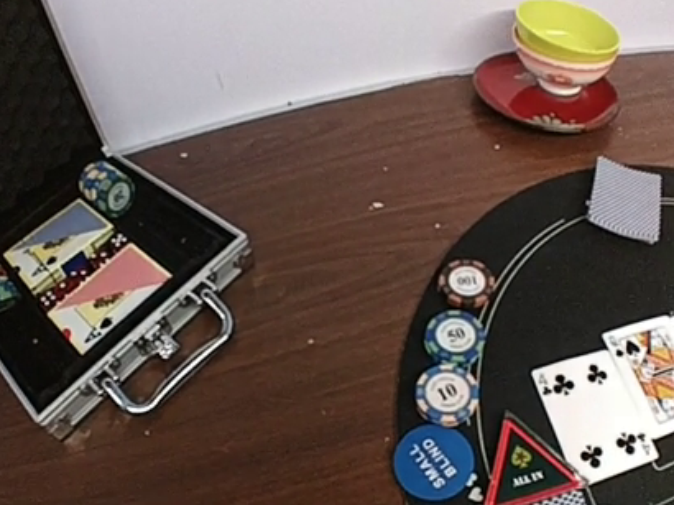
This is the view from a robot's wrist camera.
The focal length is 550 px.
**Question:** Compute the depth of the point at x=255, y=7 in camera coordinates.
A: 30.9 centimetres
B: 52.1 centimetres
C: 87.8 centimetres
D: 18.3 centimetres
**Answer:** B

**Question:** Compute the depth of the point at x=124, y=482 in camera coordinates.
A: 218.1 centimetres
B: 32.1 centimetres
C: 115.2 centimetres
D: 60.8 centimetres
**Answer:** B

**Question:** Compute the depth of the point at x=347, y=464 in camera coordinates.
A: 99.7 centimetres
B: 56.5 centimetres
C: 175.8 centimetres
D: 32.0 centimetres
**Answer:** D

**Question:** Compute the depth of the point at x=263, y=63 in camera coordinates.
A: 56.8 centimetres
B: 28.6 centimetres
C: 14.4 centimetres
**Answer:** A

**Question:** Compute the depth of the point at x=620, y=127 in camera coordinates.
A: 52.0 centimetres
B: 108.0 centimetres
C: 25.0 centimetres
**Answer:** A

